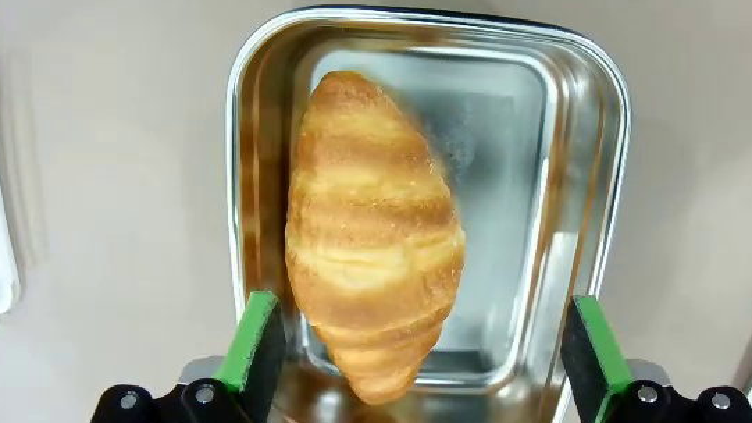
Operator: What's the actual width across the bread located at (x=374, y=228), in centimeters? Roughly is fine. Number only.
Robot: 7
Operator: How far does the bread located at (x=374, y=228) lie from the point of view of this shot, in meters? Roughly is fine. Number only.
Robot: 0.17
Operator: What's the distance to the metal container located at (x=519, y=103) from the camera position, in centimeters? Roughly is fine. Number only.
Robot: 20
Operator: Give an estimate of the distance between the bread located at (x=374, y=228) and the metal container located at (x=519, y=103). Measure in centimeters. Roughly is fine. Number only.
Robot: 8
